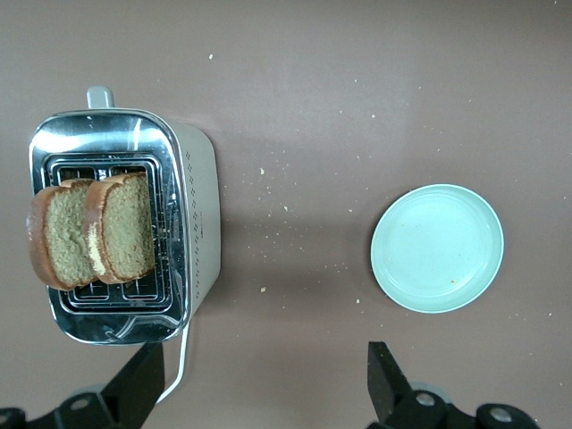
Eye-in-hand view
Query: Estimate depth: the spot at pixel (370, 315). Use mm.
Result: Roughly 554 mm.
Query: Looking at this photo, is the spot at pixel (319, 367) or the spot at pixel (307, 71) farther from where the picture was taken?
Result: The spot at pixel (319, 367).
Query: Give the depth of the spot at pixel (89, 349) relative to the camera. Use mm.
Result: Roughly 568 mm.
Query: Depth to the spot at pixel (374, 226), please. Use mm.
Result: Roughly 530 mm.
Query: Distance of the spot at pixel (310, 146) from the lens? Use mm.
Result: Roughly 510 mm.
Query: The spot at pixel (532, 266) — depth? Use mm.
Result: Roughly 538 mm.
